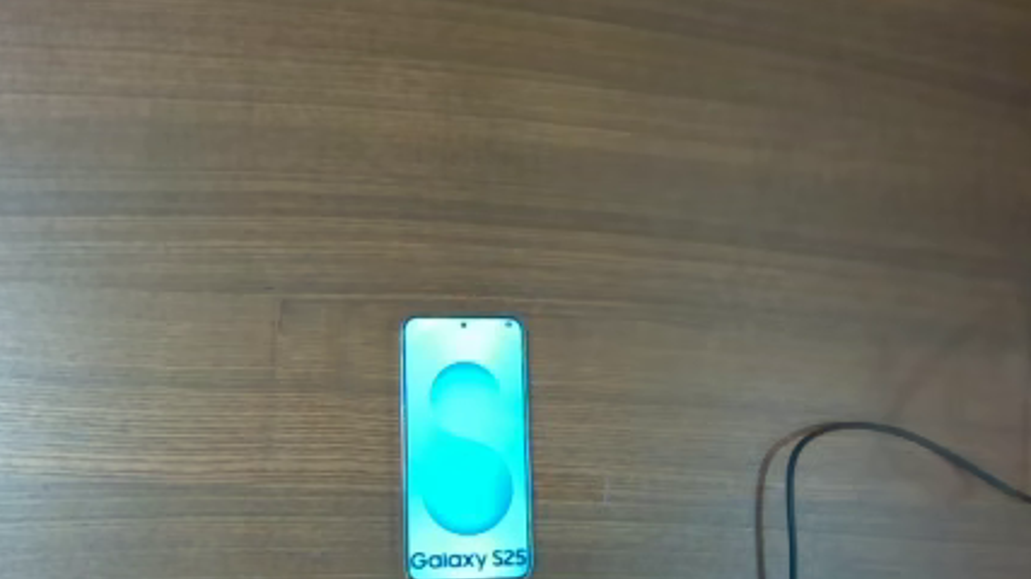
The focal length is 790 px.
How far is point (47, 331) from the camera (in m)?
0.41
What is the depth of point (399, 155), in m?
0.45
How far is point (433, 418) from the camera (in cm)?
43.1
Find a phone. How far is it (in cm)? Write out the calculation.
Location: (464, 353)
Edges: (405, 451), (528, 448)
Span in the image = √((528 - 405)² + (451 - 448)²) = 123 px
Real span ≈ 6.9 cm
Depth = focal length · real span / span in the image = 790 · 6.9 / 123 = 44.3 cm
